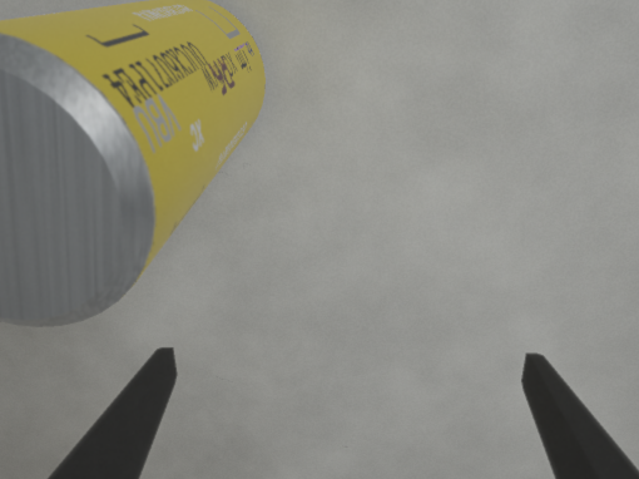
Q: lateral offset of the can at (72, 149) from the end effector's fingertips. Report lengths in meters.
left 0.044 m

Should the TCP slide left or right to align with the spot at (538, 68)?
right

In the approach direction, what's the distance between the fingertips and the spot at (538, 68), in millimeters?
about 139 mm

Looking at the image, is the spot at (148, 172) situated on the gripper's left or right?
left

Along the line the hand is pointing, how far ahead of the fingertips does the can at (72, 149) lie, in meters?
about 0.007 m

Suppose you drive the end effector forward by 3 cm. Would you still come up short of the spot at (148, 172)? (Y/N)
N

